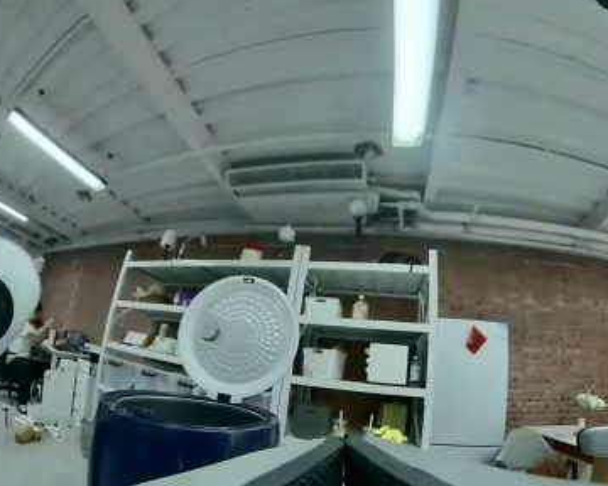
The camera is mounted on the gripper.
What's the front-to-back distance from pixel (222, 431) to pixel (201, 183), relative to the camera?
Options: 4.53 m | 7.75 m | 2.65 m | 13.24 m
2.65 m
So how far is pixel (201, 183) from pixel (195, 385)?
Options: 1.33 m | 2.14 m | 0.83 m
2.14 m
what is distance of pixel (291, 399) to the camera
Options: 18.14 m | 1.80 m | 8.39 m | 3.88 m
1.80 m
how far away is pixel (237, 152) from pixel (441, 203)
Options: 2.07 m | 4.30 m | 1.00 m
2.07 m
What's the depth to pixel (237, 152)?
Options: 2.44 m | 3.78 m | 1.58 m | 5.85 m
2.44 m
